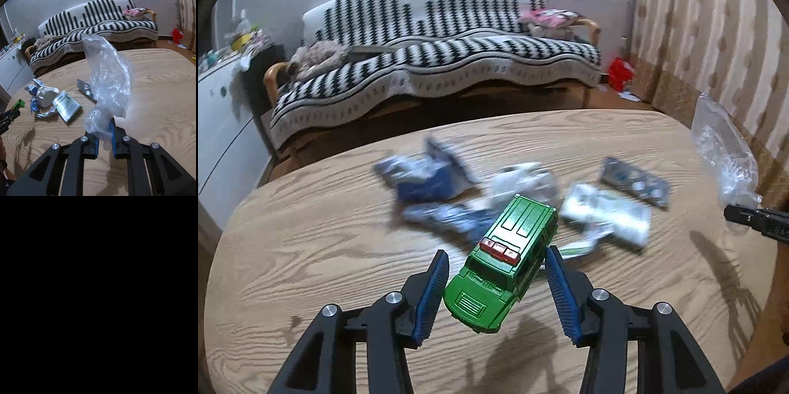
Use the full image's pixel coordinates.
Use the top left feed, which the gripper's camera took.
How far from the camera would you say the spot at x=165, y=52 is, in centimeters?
29.8 cm
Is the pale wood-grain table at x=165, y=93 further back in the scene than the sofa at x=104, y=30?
no
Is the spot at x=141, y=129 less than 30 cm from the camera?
yes
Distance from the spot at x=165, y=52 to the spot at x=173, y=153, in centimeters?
40.3 cm
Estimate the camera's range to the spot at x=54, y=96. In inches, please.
10.9 in
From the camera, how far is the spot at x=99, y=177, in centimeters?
12.6 cm
